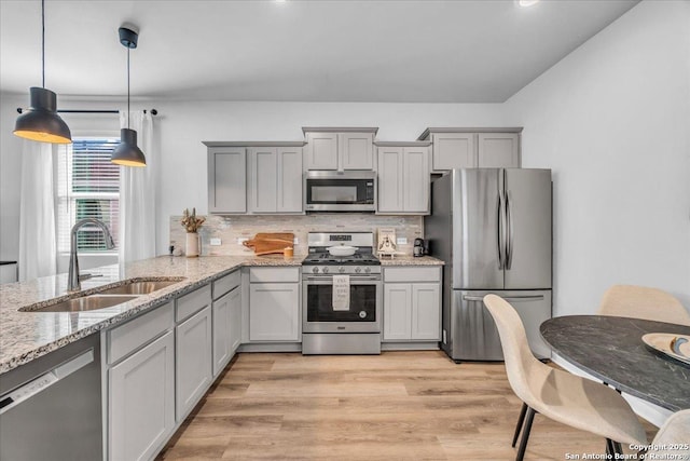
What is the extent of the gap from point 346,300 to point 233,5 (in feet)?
8.36

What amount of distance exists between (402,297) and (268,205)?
1.74 m

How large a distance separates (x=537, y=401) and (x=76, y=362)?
1885 mm

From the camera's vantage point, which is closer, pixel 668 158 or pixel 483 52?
pixel 668 158

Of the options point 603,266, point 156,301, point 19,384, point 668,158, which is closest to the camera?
point 19,384

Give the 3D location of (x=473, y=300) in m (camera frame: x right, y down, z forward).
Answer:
(1.20, 0.65, 2.86)

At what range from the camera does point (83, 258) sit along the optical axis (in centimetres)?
361

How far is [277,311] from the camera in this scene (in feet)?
10.1

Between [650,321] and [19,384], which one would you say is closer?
[19,384]

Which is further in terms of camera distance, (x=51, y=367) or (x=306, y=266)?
(x=306, y=266)

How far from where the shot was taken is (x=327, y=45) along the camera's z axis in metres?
2.56

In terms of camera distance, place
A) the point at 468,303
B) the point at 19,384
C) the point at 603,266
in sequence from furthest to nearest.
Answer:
the point at 468,303 > the point at 603,266 > the point at 19,384

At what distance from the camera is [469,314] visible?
287 centimetres

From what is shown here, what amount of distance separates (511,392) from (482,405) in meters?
0.36

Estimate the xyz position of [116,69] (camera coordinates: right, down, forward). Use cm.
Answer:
(-220, -155, 296)

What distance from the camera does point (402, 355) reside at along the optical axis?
3.07 m

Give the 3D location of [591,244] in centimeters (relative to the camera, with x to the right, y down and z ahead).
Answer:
(199, 11, 248)

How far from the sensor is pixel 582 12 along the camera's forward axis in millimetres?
2166

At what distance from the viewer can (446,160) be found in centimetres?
339

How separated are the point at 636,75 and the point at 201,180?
4.10m

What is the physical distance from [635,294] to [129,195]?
15.0 feet

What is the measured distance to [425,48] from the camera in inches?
102

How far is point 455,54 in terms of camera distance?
2.70m
